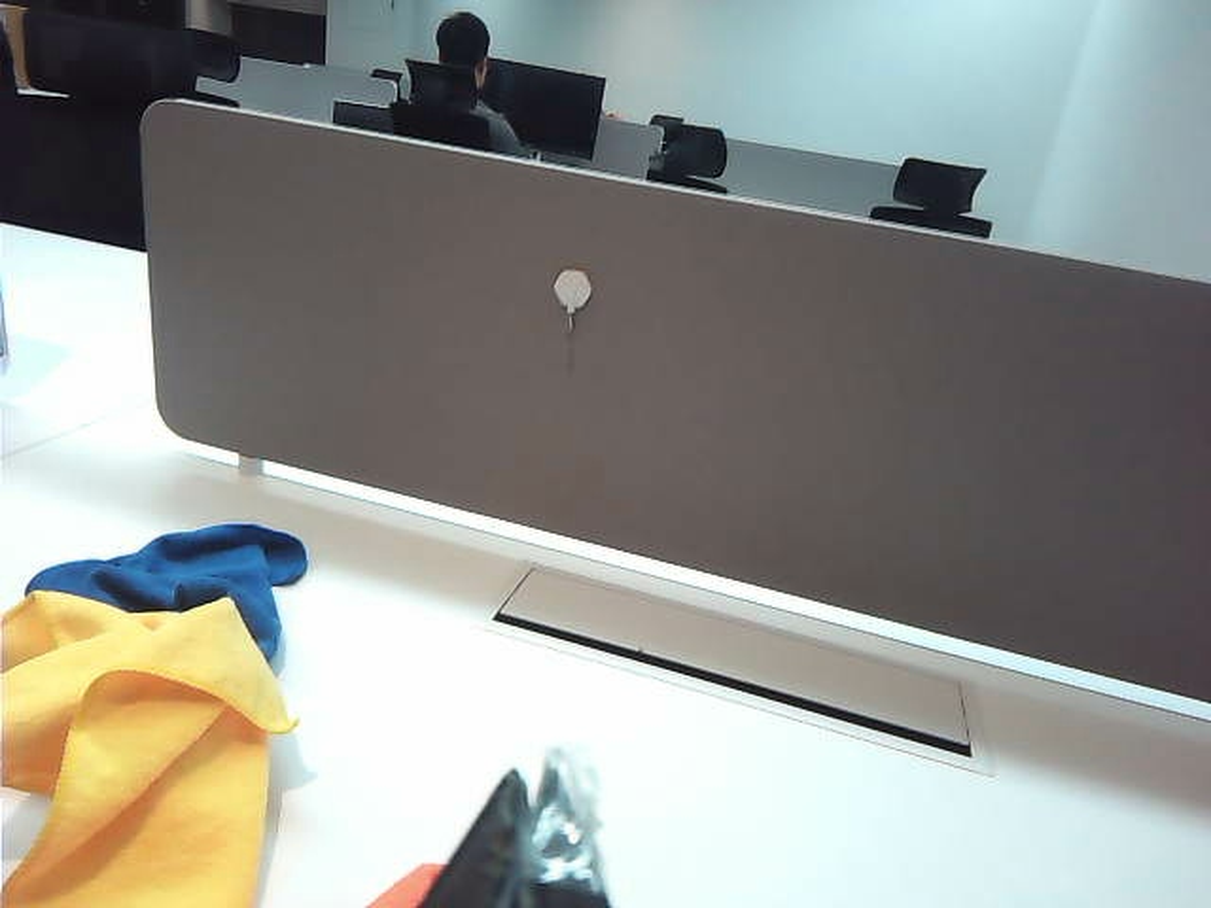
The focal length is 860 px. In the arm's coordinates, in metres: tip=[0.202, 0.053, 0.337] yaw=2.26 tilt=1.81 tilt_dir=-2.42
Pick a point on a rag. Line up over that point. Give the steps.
Rag: pixel (133, 740)
Where the gripper would land: below the picture
Error right in the picture ≈ -0.198 m
Error up in the picture ≈ 0.271 m
Picture right, in the arm's axes = (cos(yaw), sin(yaw)) = (cos(2.26), sin(2.26)) = (-0.636, 0.772)
Picture up, in the arm's axes = (-sin(yaw), cos(yaw)) = (-0.772, -0.636)
Move = error right × picture right + error up × picture up = -0.198 × (-0.636, 0.772) + 0.271 × (-0.772, -0.636) = (-0.083, -0.325) m
Goal = tip + move = (0.202, 0.053) + (-0.083, -0.325) = (0.119, -0.272) m
Length of the move = √((-0.083)² + (-0.325)²) = 0.335 m
Already lined up (within 0.02 m)? 0.335 ≥ 0.02, so no
